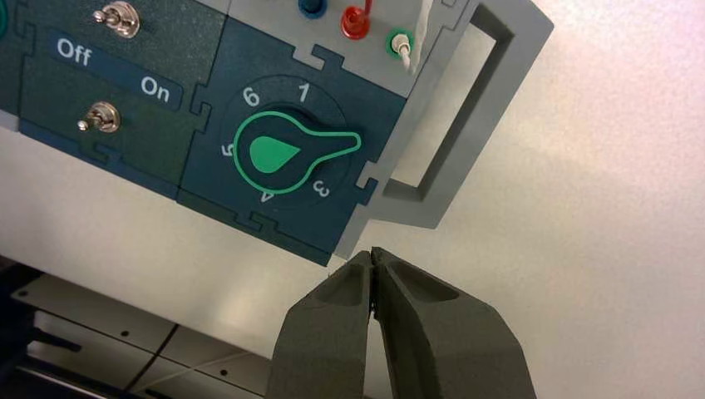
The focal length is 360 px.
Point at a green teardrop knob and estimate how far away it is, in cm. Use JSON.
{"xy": [278, 154], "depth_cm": 17.5}
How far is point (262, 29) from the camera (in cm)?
17.4
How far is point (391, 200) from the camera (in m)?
0.198
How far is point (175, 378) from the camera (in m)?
0.448
